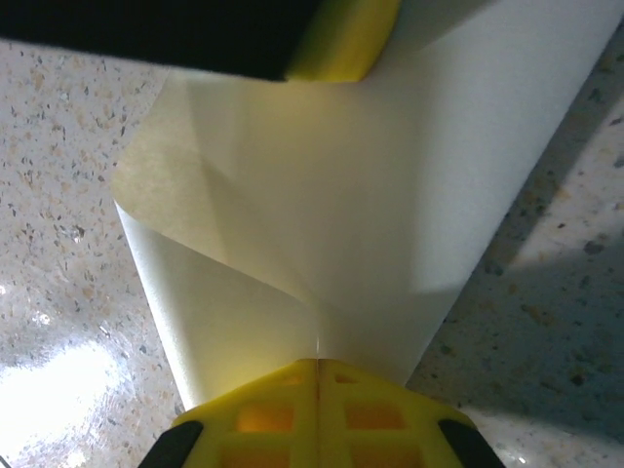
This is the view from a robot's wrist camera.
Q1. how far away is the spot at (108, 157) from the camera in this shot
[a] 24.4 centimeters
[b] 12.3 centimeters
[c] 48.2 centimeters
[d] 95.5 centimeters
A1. [b] 12.3 centimeters

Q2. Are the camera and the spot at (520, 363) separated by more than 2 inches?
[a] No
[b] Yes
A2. [b] Yes

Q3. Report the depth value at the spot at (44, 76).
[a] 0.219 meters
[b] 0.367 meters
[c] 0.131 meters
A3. [c] 0.131 meters

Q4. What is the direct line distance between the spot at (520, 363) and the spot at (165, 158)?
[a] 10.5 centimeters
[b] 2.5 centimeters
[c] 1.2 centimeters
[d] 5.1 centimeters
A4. [a] 10.5 centimeters

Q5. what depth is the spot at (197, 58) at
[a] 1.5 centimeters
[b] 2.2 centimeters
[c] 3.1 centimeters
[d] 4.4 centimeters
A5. [d] 4.4 centimeters

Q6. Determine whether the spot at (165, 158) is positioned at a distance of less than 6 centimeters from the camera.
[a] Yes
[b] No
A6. [b] No

